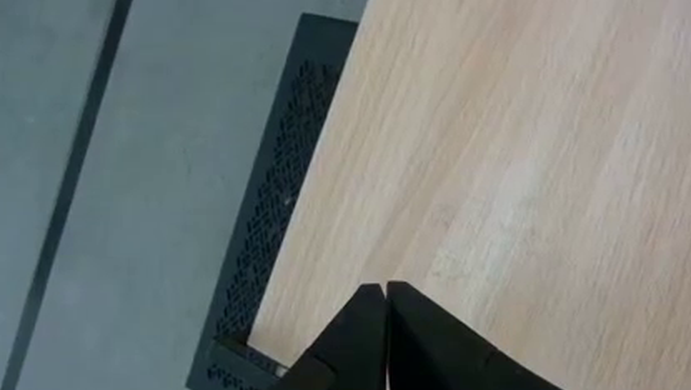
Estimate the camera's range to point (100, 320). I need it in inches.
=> 62.7 inches
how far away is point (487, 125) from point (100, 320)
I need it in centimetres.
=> 161.7 centimetres
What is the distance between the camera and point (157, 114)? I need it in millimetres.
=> 1582 millimetres
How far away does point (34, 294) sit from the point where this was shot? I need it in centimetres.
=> 172.4 centimetres
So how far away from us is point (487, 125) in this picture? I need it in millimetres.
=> 254 millimetres
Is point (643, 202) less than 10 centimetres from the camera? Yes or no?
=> No
